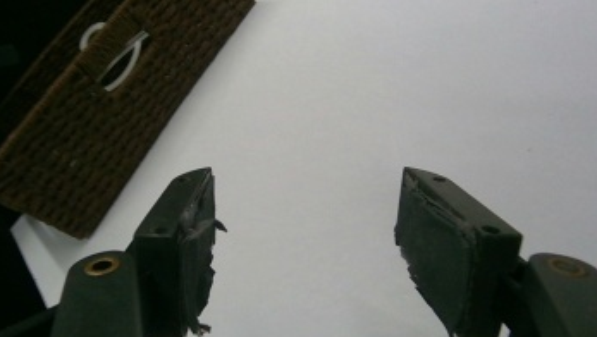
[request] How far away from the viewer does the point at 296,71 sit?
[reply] 354 mm.
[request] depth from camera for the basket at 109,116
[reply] 392 mm.
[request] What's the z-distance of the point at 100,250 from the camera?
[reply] 371 mm.
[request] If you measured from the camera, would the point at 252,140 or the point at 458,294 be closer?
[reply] The point at 458,294.
